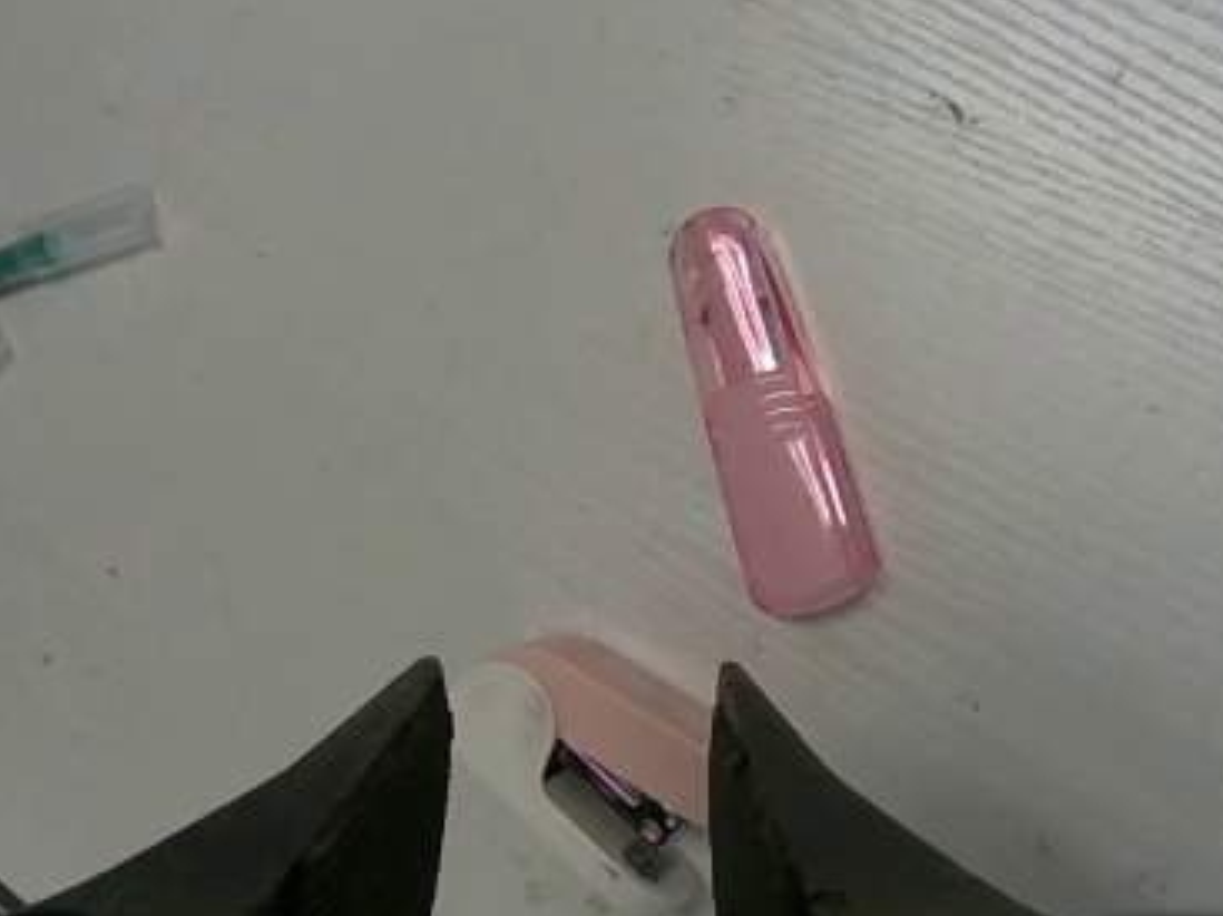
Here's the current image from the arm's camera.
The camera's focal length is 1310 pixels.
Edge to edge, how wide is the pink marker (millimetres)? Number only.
25

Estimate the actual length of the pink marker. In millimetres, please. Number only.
84

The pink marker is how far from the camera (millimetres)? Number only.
262

